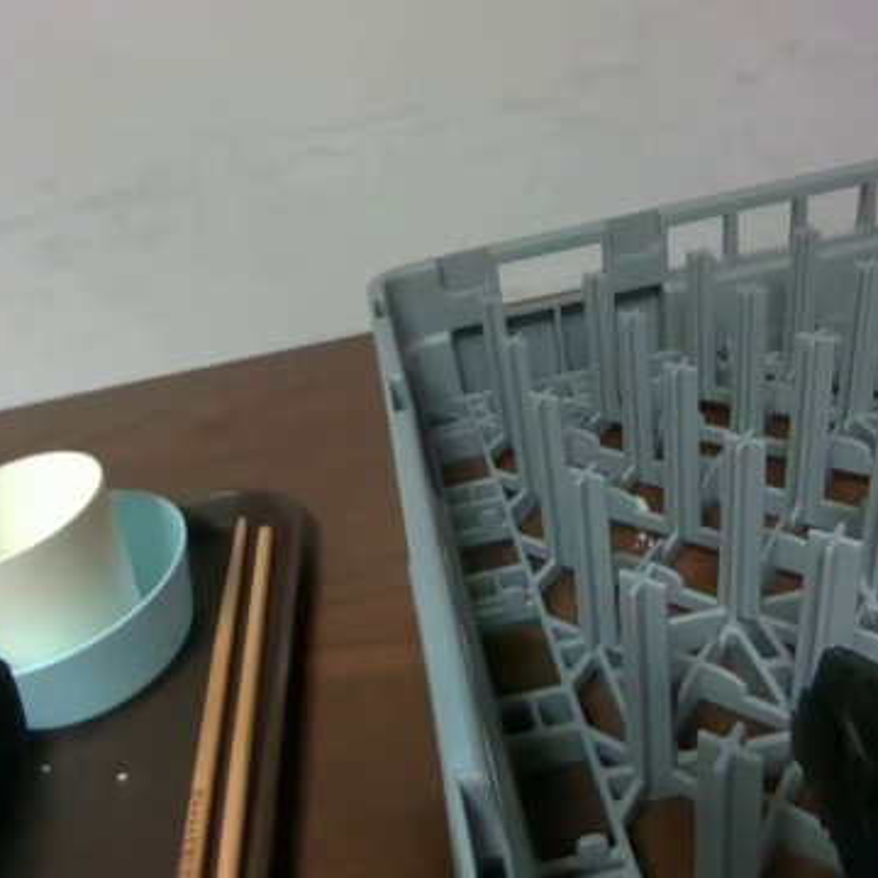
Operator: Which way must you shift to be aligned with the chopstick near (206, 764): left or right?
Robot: left
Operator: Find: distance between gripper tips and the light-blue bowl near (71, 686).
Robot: about 26.2 centimeters
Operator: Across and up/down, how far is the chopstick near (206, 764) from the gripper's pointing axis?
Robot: left by 7.2 centimeters, then down by 16.1 centimeters
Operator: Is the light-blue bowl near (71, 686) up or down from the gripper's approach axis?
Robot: down
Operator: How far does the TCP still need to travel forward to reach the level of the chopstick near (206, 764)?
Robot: about 14.2 centimeters
